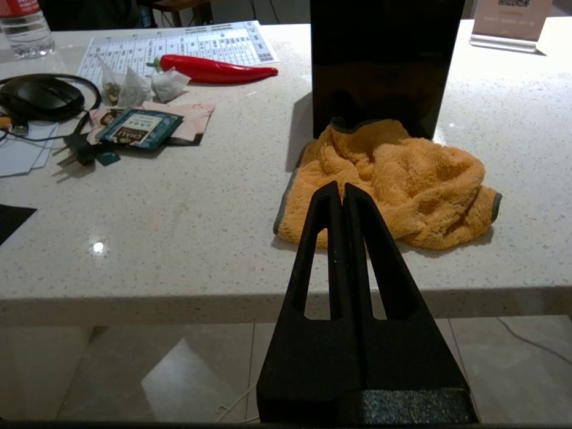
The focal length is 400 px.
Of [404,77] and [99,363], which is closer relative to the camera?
[404,77]

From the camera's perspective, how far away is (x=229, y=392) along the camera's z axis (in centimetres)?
111.7

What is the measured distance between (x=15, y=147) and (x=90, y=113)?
0.292ft

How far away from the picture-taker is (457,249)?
317 mm

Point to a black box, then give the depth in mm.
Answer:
(386, 54), 373 mm

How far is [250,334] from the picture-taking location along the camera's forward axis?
4.059 ft

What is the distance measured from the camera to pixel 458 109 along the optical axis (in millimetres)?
484

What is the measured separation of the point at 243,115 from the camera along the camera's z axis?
0.499 meters

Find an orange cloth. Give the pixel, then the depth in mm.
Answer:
(398,188), 348 mm

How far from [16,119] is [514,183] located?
0.573m

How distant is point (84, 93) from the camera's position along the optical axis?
563 mm

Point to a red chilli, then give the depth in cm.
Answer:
(215, 69), 55.9 cm

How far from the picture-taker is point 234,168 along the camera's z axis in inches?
16.37

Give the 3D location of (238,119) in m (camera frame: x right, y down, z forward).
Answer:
(-0.058, -0.116, 0.492)

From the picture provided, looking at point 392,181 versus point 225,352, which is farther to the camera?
point 225,352

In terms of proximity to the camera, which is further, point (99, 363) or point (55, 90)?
point (99, 363)

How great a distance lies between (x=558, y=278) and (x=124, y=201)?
381 millimetres

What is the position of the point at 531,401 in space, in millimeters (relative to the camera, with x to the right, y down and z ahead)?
(670, 511, 1035)

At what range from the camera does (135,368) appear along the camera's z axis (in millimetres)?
1191

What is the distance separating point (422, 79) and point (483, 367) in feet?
3.368
